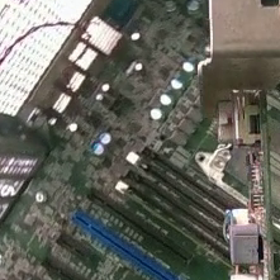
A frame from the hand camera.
The edge-on gpu at (263, 61) to the motherboard at (133, 227), how far?
~26.5 cm
what is distance of the edge-on gpu at (263, 61) to the camera
~11.4 cm
Which is at less depth: the motherboard at (133, 227) or the silver bracket at (263, 30)?
the silver bracket
What depth would a depth sensor at the camera report for the surface at (157, 156)?
~36.9 cm
Distance between the silver bracket at (263, 30) and the surface at (217, 86) please
~2.4 cm
